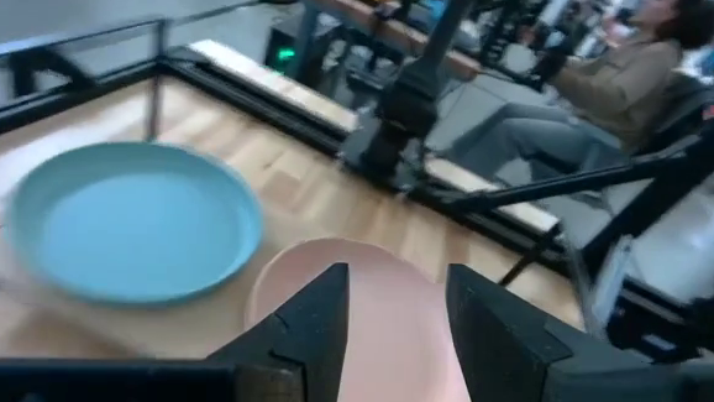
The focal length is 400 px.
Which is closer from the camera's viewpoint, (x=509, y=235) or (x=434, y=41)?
(x=434, y=41)

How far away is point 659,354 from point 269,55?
1933 millimetres

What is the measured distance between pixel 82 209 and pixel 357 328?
0.816 feet

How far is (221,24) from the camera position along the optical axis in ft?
9.471

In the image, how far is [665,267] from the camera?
8.225ft

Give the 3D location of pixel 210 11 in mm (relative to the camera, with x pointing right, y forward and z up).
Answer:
(-1071, 2981, 1385)

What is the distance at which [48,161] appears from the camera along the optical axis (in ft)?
1.069

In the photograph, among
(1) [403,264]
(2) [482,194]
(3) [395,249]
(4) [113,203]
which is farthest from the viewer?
(2) [482,194]

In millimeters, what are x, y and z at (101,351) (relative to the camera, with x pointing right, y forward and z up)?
(-192, 300, -114)

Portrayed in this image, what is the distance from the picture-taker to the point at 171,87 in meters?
0.595

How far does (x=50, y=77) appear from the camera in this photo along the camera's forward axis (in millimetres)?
485

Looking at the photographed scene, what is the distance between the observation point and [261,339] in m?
0.064

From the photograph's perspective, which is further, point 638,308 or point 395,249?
point 638,308

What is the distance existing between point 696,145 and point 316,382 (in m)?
0.597

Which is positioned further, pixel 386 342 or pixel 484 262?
pixel 484 262

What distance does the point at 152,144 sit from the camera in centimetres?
38.4

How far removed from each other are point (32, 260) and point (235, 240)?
0.137 metres

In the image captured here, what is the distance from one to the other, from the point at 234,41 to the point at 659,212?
2.787 m

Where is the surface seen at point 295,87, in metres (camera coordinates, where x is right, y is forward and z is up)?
(-0.110, 0.732, 0.205)

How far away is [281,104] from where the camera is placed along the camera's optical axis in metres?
0.650

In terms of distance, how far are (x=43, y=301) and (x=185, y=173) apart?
158mm

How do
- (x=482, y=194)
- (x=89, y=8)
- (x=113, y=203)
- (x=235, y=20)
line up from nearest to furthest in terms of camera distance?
(x=113, y=203) < (x=482, y=194) < (x=89, y=8) < (x=235, y=20)

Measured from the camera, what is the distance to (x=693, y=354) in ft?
2.012
